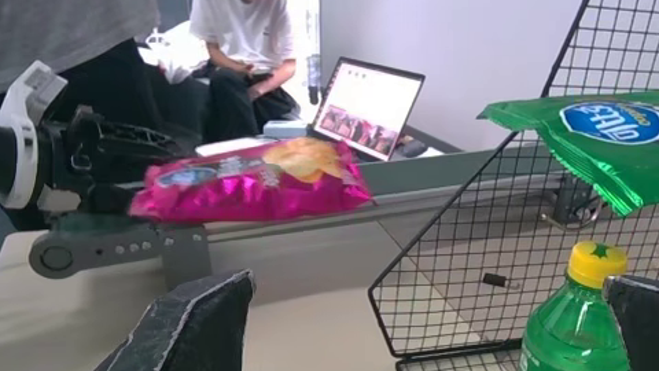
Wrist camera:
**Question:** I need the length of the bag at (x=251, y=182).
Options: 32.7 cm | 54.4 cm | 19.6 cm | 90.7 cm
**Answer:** 19.6 cm

